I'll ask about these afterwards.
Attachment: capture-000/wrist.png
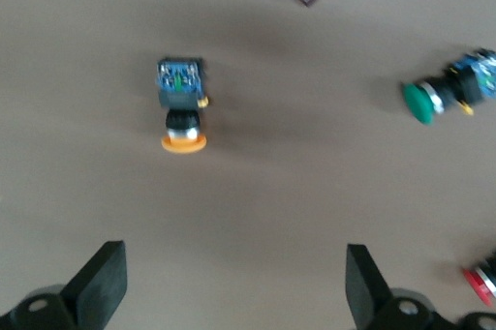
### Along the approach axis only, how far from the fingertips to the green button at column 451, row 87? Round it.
0.16 meters.

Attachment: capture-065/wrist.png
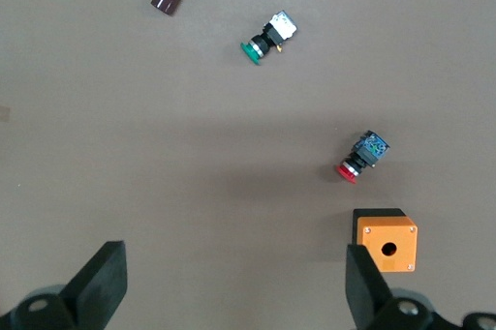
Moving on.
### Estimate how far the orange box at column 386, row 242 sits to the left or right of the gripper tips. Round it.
0.19 meters to the right.

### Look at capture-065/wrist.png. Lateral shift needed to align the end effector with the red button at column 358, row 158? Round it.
0.15 meters to the right.

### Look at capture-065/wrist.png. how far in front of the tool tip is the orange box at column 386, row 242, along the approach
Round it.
0.35 meters.

